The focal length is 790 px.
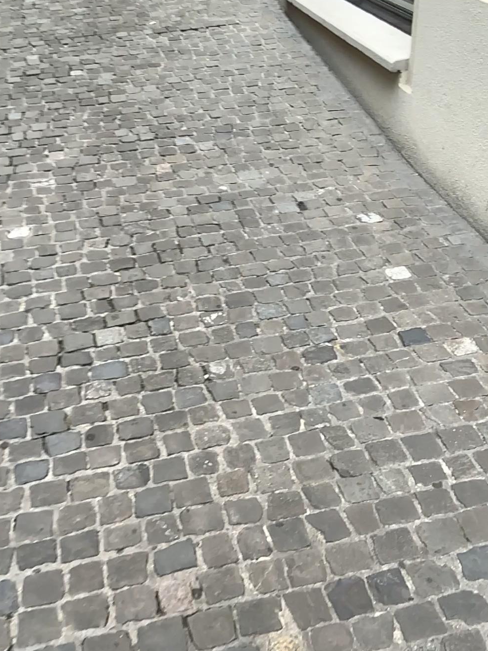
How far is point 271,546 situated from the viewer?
193 cm

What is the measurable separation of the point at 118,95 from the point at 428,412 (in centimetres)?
321

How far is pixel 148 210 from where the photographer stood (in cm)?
355

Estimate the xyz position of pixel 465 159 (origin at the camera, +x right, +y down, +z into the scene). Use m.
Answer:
(0.92, -0.69, 3.28)

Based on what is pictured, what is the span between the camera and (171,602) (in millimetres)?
1811

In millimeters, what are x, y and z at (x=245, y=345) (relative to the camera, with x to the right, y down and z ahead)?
(6, 66, 2648)

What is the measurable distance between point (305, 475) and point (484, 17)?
196 cm

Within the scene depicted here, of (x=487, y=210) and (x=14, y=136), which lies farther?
(x=14, y=136)

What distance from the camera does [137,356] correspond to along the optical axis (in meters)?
2.62

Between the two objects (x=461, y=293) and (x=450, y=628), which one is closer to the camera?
(x=450, y=628)

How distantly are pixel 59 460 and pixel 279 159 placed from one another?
2.26 m

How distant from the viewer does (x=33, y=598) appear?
1.84 m

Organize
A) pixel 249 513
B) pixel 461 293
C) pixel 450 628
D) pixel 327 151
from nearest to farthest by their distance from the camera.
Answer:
pixel 450 628
pixel 249 513
pixel 461 293
pixel 327 151

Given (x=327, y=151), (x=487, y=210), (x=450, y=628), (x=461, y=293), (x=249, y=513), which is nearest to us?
(x=450, y=628)

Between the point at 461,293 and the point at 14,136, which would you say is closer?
the point at 461,293

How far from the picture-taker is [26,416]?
7.83 ft

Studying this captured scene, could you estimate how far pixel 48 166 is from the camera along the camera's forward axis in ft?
13.1

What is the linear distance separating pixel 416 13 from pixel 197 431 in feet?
7.56

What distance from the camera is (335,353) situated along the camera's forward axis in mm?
2588

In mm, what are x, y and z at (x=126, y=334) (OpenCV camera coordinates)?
(-403, 29, 2734)

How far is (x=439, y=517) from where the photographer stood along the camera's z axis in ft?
6.50

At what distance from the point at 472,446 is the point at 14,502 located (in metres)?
1.24

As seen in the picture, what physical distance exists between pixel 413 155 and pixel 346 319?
1474 mm
